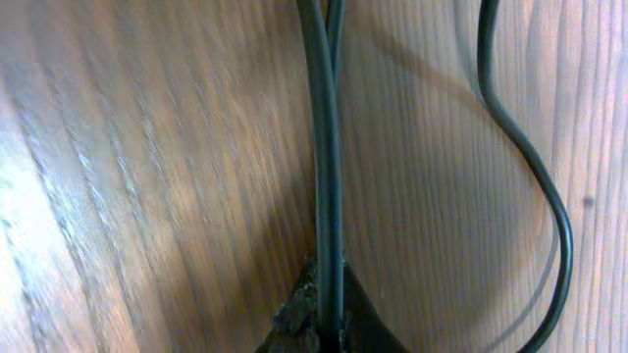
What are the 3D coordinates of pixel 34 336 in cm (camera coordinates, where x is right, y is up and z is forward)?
(-6.1, -3.6, 7.0)

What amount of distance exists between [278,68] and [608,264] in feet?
0.686

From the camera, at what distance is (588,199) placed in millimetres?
154

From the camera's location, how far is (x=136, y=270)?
0.251 feet

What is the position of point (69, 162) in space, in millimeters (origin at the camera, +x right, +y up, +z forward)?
(-52, 3, 68)

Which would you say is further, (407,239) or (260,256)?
(407,239)

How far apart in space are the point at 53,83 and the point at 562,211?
0.609ft

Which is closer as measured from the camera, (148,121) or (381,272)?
(148,121)

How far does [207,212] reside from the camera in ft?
0.267

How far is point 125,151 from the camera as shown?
0.235 ft

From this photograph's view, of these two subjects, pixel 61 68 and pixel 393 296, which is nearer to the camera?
pixel 61 68

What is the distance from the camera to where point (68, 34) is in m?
0.064

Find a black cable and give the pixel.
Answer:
(322, 147)

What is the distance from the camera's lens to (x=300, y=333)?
0.193 feet

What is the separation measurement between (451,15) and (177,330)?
0.126 m

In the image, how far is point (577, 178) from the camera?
14.9 centimetres

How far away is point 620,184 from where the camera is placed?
0.538 ft

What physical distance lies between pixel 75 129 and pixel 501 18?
13.6cm
